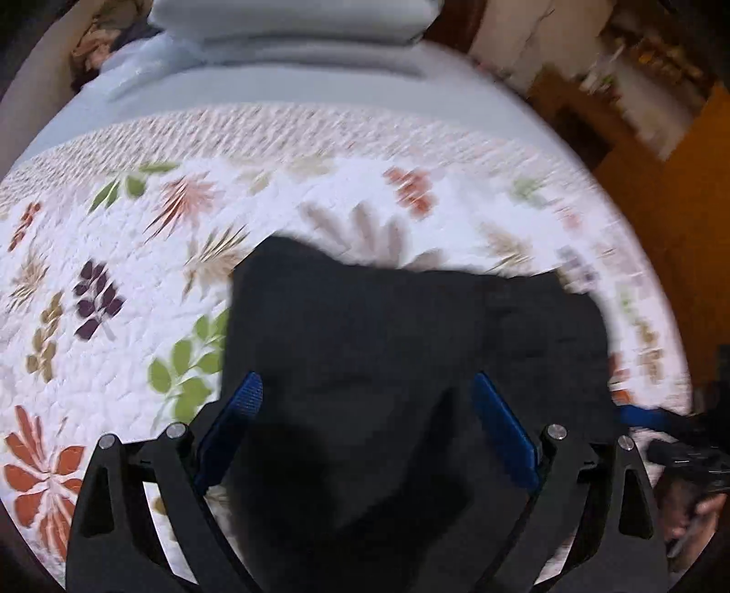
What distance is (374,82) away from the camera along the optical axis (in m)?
0.538

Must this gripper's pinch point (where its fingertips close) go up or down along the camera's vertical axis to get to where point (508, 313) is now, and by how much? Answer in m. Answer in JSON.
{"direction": "up", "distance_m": 0.025}

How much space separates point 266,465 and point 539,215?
1.575ft

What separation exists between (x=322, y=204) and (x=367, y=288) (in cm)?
19.4

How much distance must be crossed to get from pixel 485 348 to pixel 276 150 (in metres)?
0.356

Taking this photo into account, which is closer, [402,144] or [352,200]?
[352,200]

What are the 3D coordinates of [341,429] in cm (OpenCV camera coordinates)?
(-1.2, 6.0, 11.9)

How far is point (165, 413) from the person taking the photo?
0.155 metres

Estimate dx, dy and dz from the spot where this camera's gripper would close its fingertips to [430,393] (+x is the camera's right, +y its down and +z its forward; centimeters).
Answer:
(3.3, 1.3, 0.4)

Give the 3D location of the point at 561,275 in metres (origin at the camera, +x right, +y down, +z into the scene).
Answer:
(0.272, -0.033, 0.320)

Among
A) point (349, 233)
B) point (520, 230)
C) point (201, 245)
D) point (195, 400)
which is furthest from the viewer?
point (520, 230)

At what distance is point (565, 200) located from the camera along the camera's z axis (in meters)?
0.442

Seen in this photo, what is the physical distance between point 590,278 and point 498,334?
0.335 m

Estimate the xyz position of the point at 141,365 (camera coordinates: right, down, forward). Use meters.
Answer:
(-0.181, 0.054, 0.166)

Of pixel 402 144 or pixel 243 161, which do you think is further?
pixel 402 144

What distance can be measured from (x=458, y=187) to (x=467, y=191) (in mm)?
14

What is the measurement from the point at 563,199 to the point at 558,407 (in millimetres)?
482

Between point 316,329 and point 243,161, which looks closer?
point 316,329

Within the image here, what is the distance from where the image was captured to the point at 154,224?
0.232m

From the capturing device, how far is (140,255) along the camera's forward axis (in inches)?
8.27

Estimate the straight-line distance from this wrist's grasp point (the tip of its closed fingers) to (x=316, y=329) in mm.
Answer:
32

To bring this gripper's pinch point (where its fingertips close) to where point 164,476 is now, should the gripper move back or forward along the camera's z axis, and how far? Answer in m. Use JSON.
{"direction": "back", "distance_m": 0.083}

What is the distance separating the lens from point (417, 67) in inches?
22.99

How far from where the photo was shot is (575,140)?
1.331m

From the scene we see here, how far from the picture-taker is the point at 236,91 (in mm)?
408

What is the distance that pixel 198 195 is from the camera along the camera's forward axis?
0.267 m

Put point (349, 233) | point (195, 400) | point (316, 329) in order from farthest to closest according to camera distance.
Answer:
1. point (349, 233)
2. point (195, 400)
3. point (316, 329)
